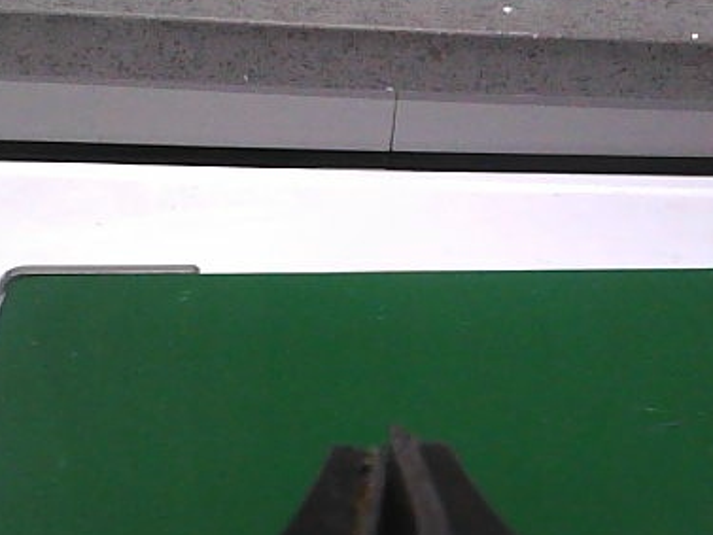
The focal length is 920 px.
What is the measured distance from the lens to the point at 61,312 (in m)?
0.373

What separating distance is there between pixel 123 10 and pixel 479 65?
0.665 ft

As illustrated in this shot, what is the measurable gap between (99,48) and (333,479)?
18.65 inches

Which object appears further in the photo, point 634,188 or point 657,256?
point 634,188

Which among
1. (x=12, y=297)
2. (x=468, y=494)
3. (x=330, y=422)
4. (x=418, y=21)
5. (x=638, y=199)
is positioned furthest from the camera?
(x=638, y=199)

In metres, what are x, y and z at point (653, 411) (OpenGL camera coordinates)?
(0.113, -0.055, -0.349)

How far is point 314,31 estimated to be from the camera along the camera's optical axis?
52.9cm

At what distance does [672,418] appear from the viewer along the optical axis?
0.346m

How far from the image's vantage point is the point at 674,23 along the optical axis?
556 mm

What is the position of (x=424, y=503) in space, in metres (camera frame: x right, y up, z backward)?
(0.007, -0.025, -0.097)

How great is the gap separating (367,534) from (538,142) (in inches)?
20.77

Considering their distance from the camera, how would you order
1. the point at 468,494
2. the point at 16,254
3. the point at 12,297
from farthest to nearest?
the point at 16,254, the point at 12,297, the point at 468,494

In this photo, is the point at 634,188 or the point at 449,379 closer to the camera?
the point at 449,379

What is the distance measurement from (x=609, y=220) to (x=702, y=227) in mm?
57

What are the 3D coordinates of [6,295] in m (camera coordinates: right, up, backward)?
(-0.141, -0.012, -0.379)

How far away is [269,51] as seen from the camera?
0.536 meters

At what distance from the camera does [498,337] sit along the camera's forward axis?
1.236 ft

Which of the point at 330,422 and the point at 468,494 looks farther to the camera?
the point at 330,422

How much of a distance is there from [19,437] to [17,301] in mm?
72

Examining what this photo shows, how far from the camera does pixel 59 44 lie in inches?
20.87

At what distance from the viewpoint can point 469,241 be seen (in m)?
0.541

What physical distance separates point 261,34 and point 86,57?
3.96 inches

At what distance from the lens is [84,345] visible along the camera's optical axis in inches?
14.15
